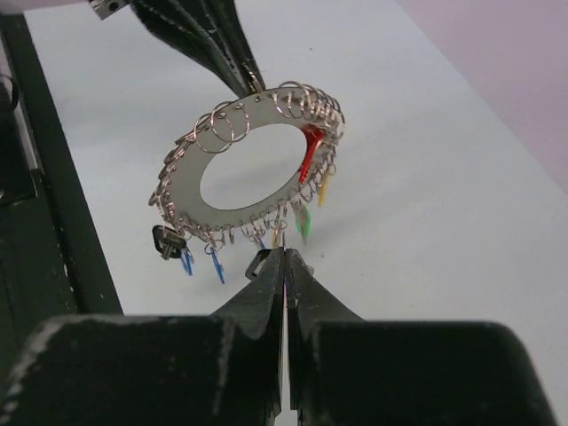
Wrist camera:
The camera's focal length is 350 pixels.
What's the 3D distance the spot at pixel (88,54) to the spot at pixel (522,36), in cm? 70.9 cm.
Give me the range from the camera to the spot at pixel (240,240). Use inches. 17.9 in.
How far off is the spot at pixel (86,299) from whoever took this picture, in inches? 15.6 in.
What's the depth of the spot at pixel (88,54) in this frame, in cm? 54.9 cm.
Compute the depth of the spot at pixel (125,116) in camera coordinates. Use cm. 50.8 cm.
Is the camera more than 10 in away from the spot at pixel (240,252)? Yes.
